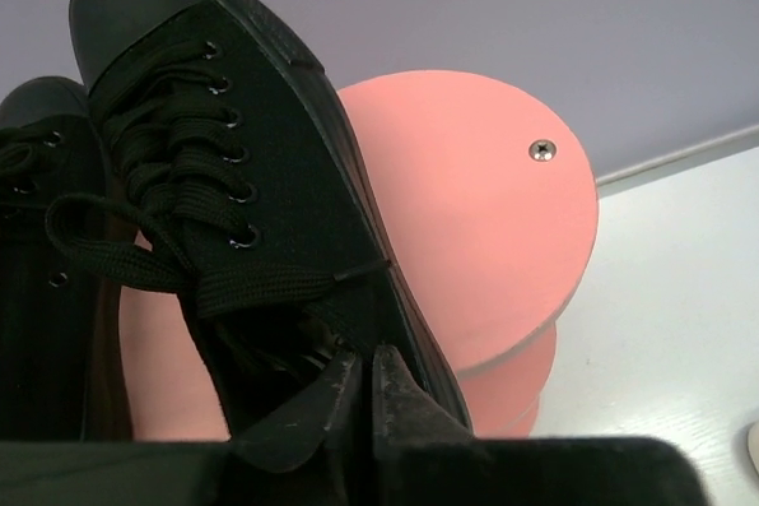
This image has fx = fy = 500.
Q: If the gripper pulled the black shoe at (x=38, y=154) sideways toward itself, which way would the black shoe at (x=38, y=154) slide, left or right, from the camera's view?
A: Right.
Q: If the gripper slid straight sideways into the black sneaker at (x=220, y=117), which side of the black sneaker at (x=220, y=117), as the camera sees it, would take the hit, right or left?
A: Right.
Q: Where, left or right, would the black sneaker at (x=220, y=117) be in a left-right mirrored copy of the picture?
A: Right.
